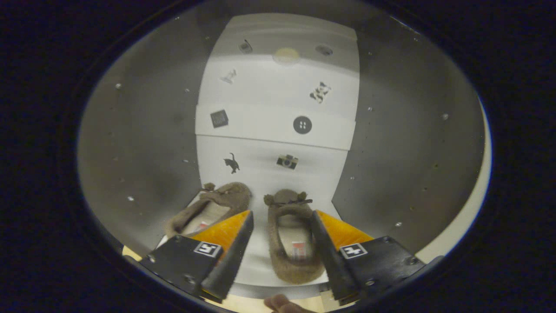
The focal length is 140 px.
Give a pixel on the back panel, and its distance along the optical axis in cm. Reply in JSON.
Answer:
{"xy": [278, 104], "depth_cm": 25.3}

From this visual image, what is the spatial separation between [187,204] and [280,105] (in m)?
0.315

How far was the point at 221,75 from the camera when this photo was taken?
22.3cm

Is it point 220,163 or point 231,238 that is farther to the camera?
point 220,163

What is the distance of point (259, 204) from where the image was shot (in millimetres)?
308

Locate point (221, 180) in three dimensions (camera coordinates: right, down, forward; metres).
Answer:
(-0.144, 0.061, 0.308)

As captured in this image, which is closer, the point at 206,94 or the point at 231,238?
the point at 231,238

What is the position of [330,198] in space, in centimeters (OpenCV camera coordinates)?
(12.7, 11.9, 33.5)

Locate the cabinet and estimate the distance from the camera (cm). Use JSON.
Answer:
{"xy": [278, 148], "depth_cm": 28.4}

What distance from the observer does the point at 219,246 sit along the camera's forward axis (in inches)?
2.64

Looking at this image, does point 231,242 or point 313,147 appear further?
point 313,147

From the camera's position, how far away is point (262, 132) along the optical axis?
27.1cm

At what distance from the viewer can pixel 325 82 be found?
0.237 meters

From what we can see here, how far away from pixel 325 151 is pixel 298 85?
6.64 inches

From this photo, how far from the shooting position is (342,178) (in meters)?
0.304

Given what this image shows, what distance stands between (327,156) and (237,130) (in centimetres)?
20.0

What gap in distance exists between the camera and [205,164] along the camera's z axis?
29.2 centimetres

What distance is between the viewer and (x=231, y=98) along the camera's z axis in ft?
0.801

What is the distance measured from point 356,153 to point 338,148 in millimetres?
43
